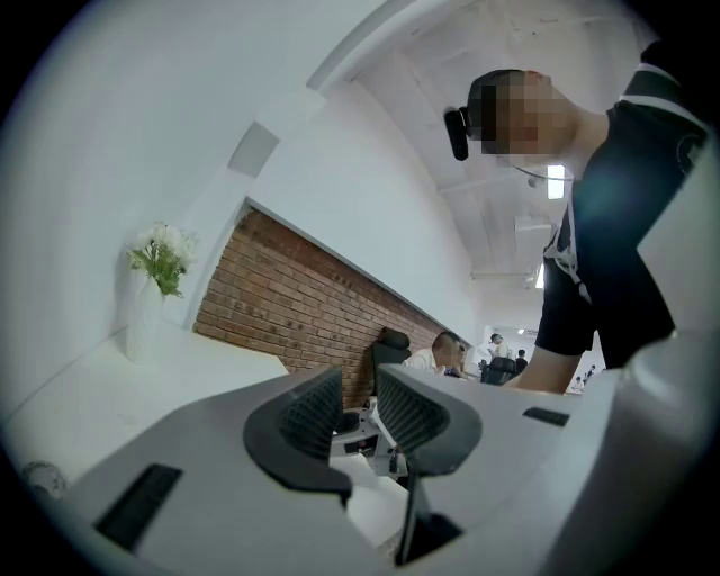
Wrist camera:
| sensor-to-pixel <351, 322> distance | 1.31 meters. |
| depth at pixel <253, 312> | 0.84 meters. |
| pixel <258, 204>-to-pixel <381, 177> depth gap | 0.55 meters. |
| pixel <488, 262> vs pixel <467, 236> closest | Pixel <467, 236>. |
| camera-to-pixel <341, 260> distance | 1.12 meters. |
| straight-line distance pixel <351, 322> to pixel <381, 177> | 1.22 meters. |
